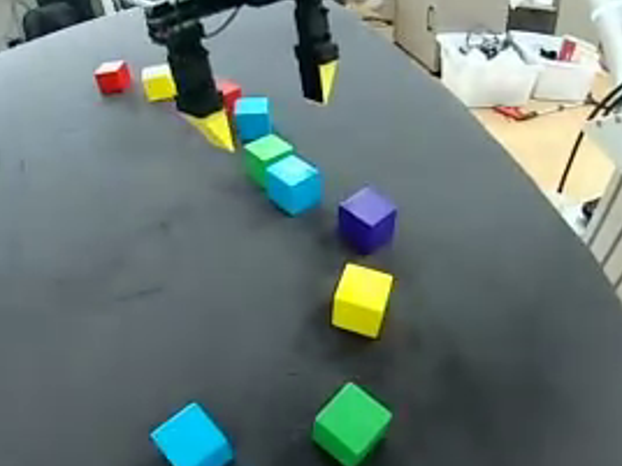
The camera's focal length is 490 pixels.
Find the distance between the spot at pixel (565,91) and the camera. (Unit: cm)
207.6 cm or so.
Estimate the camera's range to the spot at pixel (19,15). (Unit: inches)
It's about 93.4 in away.
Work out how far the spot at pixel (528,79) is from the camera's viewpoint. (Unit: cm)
Looks like 198.1 cm.
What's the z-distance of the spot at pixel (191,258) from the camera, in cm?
The depth is 35.5 cm.
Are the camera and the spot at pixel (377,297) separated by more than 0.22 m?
yes
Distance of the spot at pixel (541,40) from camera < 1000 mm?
no
